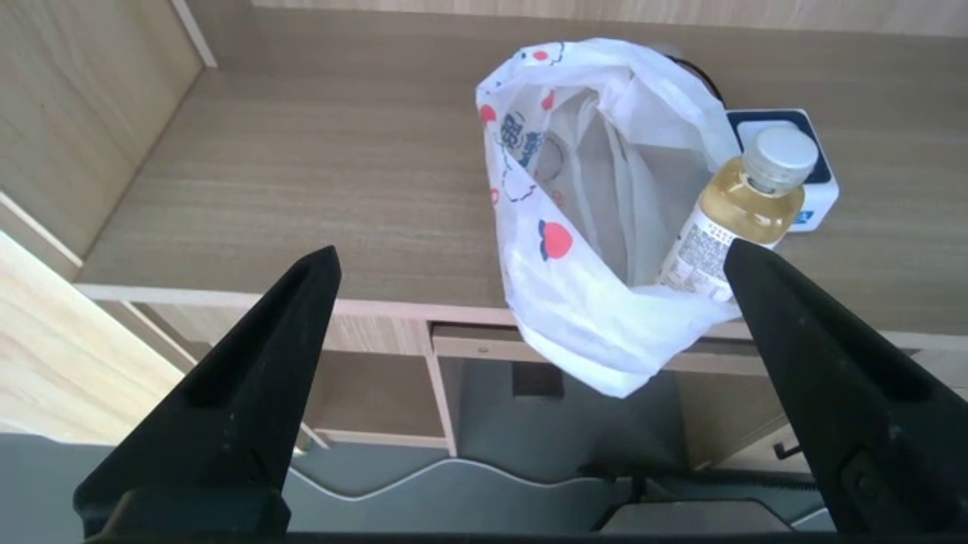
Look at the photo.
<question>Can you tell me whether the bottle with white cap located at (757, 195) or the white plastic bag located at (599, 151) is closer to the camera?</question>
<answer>The bottle with white cap.</answer>
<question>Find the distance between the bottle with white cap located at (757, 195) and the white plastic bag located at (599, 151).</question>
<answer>23.6cm.</answer>
